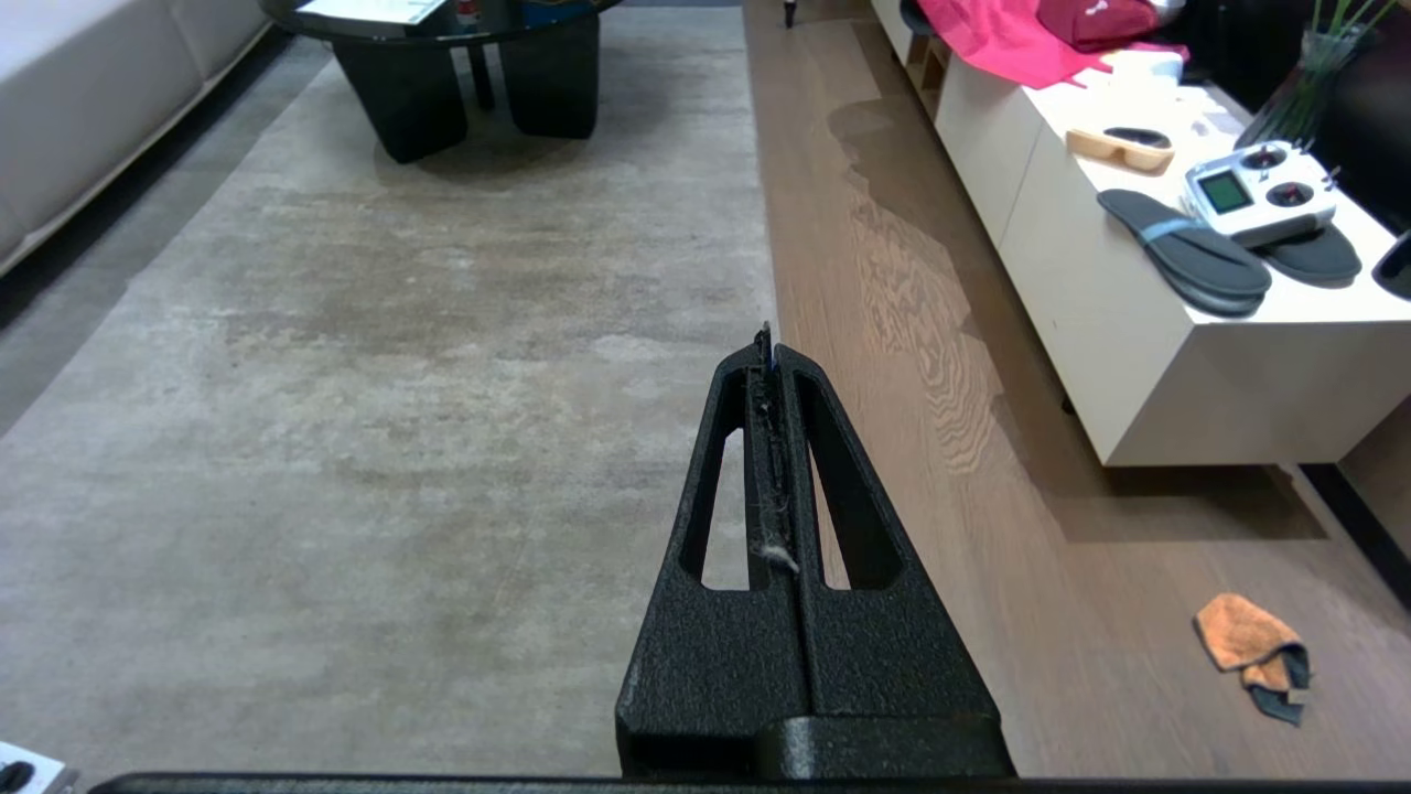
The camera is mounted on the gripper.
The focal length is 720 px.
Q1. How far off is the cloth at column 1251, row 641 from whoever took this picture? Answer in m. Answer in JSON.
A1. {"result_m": 1.000}

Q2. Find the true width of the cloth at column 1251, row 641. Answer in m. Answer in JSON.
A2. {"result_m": 0.093}

